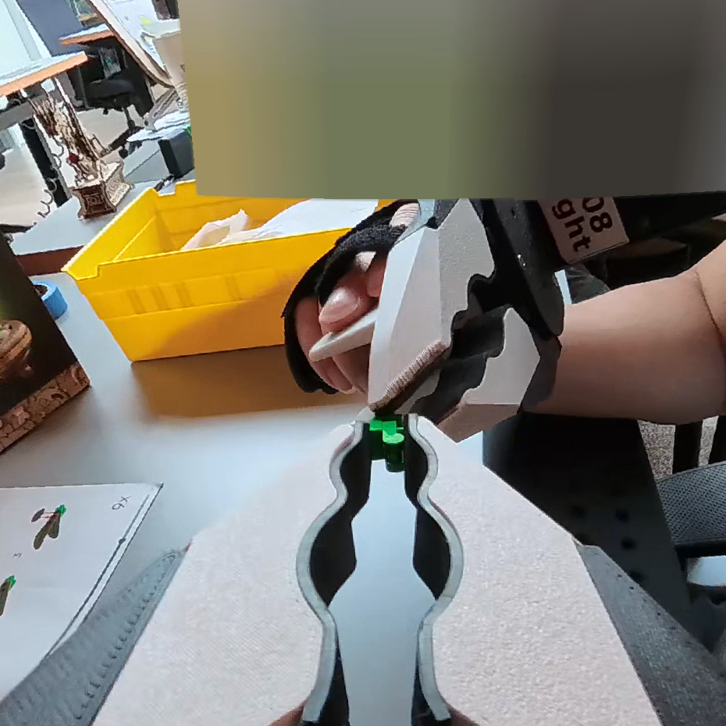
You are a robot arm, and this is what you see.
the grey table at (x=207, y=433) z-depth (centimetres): 51.2
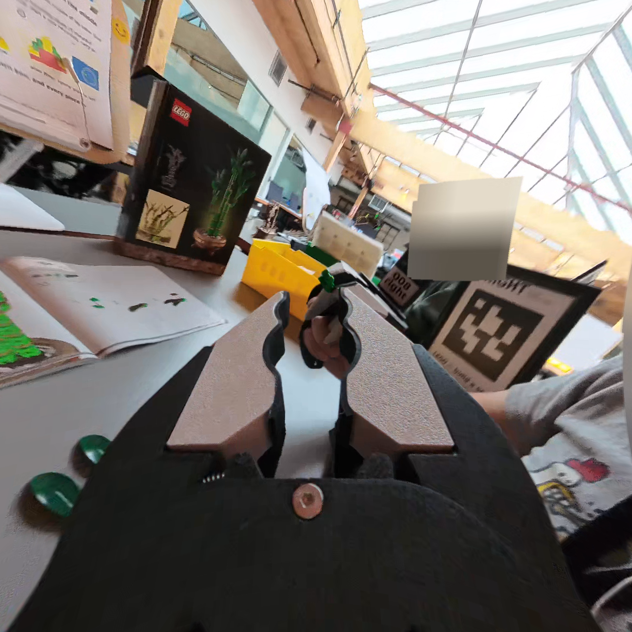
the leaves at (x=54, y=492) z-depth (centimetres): 15.4
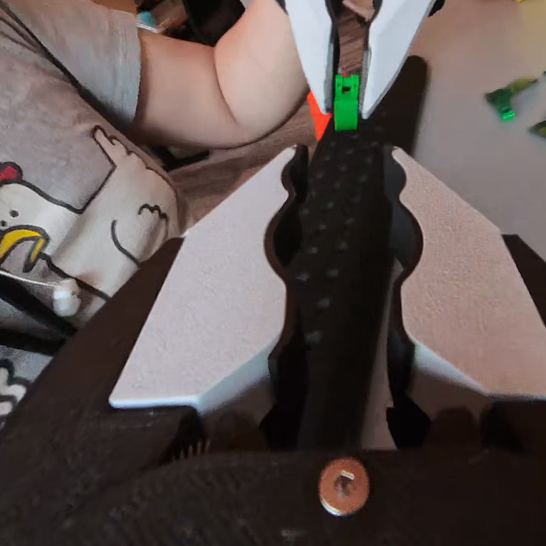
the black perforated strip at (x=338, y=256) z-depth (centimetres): 27.5
